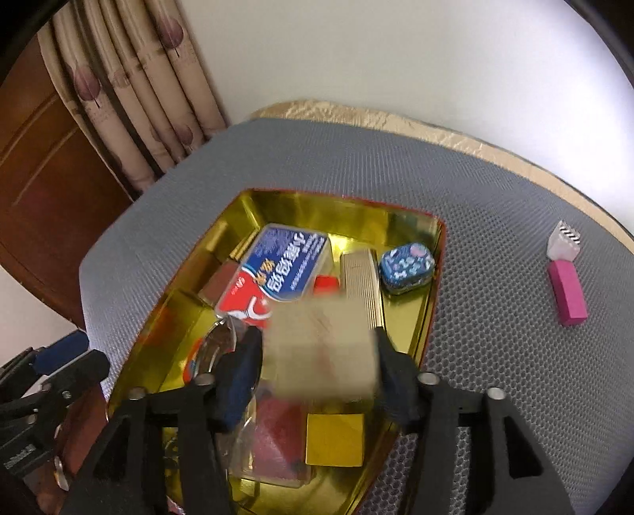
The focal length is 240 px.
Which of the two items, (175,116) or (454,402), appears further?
(175,116)

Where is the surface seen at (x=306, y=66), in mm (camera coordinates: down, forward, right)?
(-427, 378, -16)

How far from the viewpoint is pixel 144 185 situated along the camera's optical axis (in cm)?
58.4

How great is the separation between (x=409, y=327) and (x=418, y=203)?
13.5 centimetres

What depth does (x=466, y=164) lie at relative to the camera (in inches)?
9.92

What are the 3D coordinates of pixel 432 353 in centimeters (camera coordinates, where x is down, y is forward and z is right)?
(5.7, 14.6, 8.1)

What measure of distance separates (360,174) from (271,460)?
0.937 feet

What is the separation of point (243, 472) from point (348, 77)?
1.851ft

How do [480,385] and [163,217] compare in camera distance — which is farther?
[163,217]

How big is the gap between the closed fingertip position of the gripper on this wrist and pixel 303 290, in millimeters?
33

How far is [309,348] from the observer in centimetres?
9.0

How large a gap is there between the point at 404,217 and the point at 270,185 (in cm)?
18.8

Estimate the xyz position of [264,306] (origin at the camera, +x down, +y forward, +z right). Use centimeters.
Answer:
(2.3, 14.9, -3.2)

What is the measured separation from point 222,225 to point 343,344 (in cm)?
15.2

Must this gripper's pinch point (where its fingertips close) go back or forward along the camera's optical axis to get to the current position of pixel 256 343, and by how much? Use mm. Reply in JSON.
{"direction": "back", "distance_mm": 35}

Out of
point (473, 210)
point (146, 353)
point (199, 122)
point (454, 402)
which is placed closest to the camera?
point (454, 402)

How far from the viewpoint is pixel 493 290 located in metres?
0.158

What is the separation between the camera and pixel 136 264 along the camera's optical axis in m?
0.261

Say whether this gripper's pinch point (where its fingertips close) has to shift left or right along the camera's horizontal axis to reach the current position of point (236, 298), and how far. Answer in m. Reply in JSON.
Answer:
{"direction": "left", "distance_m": 0.053}

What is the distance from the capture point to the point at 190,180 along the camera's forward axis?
13.81 inches

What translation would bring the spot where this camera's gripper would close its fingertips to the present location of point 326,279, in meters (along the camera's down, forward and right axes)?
(-0.030, 0.029, 0.007)

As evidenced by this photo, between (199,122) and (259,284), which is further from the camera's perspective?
(199,122)

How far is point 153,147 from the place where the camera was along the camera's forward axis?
547mm

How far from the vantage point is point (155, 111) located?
0.495 meters

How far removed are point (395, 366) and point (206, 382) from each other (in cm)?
6.8

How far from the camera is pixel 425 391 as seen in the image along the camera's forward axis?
0.223 ft

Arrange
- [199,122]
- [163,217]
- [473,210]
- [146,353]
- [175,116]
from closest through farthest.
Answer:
[146,353] → [473,210] → [163,217] → [175,116] → [199,122]
